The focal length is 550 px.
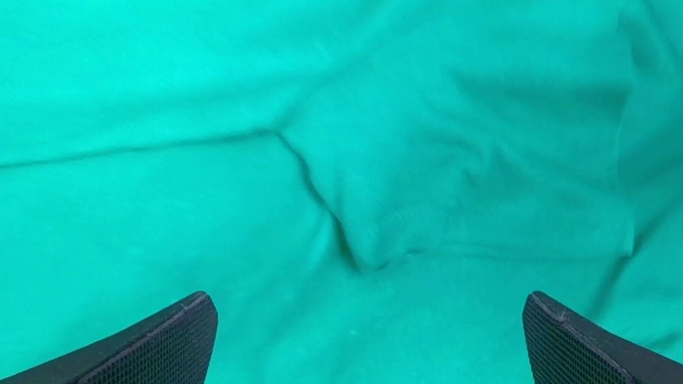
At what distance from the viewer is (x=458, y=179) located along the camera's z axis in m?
0.278

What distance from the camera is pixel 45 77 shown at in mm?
256

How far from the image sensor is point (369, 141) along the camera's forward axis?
0.886 feet

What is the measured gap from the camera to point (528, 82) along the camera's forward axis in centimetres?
28.3

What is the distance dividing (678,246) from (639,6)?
134mm

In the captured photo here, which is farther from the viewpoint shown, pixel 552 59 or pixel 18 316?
pixel 552 59

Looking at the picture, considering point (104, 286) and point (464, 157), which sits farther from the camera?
point (464, 157)

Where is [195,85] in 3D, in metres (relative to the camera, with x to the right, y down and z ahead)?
(-0.066, -0.048, 0.262)

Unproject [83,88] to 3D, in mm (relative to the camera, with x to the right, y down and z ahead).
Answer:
(-114, -45, 257)

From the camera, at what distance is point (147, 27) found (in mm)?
261

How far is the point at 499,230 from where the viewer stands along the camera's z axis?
0.918 feet

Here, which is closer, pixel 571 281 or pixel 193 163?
pixel 193 163

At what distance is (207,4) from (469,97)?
13.3 centimetres

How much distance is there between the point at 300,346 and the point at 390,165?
3.93 inches

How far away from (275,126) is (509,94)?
0.398 feet

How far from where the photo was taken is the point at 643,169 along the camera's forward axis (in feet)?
0.951

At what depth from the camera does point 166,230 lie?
260mm

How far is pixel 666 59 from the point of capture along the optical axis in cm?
29.0

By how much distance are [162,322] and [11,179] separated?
175 mm

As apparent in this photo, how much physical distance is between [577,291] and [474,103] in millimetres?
117

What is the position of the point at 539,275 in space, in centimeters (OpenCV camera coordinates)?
(10.7, 4.5, 28.2)
